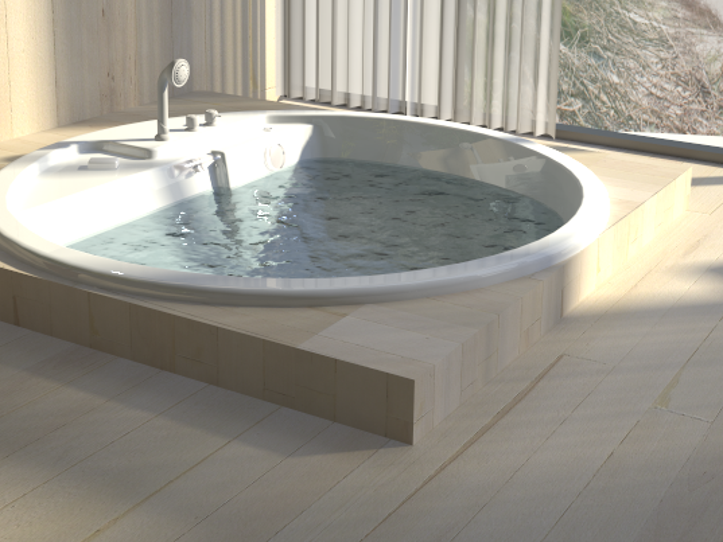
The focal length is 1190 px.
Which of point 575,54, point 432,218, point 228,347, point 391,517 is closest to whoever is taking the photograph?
point 391,517

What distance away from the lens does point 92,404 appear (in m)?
2.28

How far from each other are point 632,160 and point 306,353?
1604 mm

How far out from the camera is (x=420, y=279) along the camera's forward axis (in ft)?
8.06

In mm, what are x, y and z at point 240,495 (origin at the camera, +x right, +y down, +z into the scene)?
(-193, 357, 1990)

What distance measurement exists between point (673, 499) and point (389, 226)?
4.54ft

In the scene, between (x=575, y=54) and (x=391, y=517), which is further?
(x=575, y=54)

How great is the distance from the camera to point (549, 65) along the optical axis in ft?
13.3

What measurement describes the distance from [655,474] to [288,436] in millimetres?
637

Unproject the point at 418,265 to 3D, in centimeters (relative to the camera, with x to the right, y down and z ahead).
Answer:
(14, -1, 293)

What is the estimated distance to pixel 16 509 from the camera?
1.95 m

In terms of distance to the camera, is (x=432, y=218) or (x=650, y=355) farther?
(x=432, y=218)

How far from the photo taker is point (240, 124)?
3707 mm

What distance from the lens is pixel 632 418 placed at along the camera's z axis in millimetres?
2237

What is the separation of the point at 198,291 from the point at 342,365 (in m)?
0.39

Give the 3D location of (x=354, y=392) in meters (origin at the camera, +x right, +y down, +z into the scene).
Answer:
(-0.01, 0.21, 2.18)

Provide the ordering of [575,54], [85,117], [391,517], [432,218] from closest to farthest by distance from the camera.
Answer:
[391,517]
[432,218]
[85,117]
[575,54]

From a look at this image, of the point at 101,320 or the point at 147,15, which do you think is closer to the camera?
the point at 101,320

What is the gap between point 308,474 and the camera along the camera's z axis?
2053mm

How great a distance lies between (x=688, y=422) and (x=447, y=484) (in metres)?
0.51

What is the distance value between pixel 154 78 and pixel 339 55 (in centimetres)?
75

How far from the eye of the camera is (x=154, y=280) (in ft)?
8.00

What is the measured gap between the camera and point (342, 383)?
219 cm
